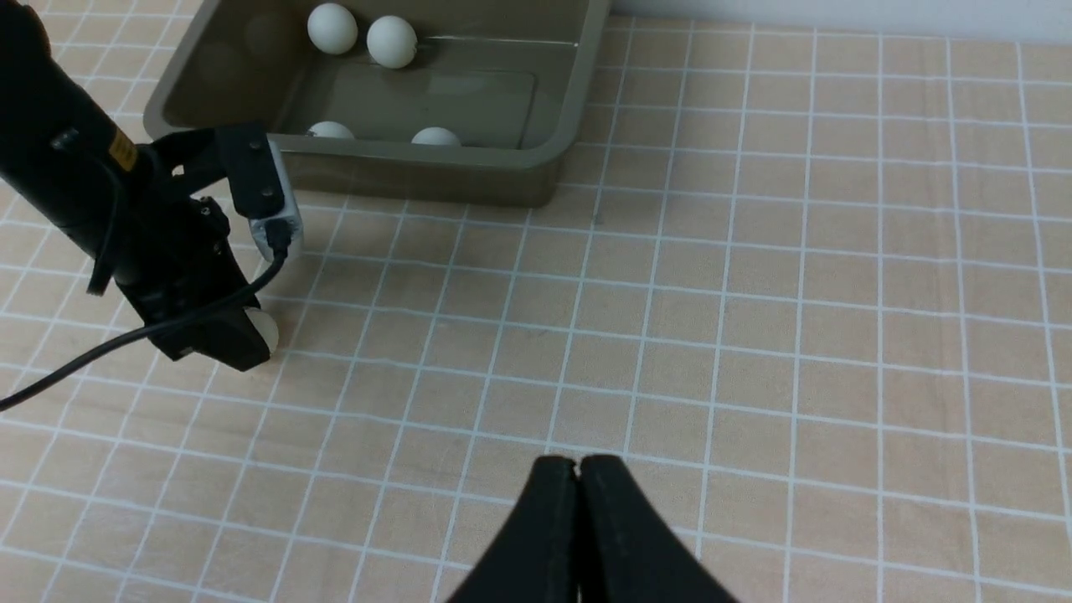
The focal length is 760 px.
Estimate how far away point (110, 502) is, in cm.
49.0
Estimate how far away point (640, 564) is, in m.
0.083
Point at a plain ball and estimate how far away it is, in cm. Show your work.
Pixel: (392, 36)
Opposite edges: (367, 42), (416, 42)
Apparent size = 416 - 367 = 49 px
Real size ≈ 4.0 cm
Depth = focal length × real size / apparent size = 760 × 4.0 / 49 = 62.0 cm
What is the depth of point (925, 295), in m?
0.482
